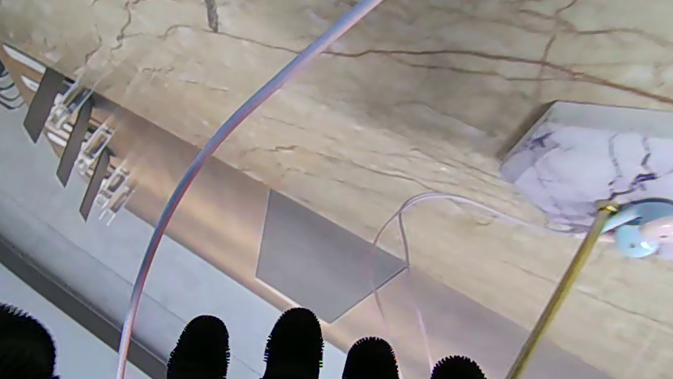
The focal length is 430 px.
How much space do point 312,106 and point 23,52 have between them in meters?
0.724

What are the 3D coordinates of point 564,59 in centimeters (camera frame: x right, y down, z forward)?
(8.1, -4.6, 18.0)

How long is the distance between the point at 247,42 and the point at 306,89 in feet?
0.157

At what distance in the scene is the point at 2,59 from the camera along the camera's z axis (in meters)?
0.762

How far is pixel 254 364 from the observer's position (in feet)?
1.764

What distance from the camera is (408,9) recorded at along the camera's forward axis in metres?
0.196

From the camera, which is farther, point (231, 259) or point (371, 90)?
point (231, 259)

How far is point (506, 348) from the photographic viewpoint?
1.785ft

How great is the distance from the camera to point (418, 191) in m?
0.342

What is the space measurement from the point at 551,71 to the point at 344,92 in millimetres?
120

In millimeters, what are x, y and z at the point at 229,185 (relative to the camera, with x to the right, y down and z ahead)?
(-157, -5, 621)

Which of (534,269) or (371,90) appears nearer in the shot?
(371,90)

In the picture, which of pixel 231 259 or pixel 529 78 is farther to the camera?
pixel 231 259

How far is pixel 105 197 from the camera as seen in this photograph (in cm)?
62.2

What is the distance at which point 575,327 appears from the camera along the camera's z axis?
1.331ft

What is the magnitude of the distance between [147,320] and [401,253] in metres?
0.354

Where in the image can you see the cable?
(248, 111)

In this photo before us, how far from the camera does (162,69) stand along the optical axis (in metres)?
0.410
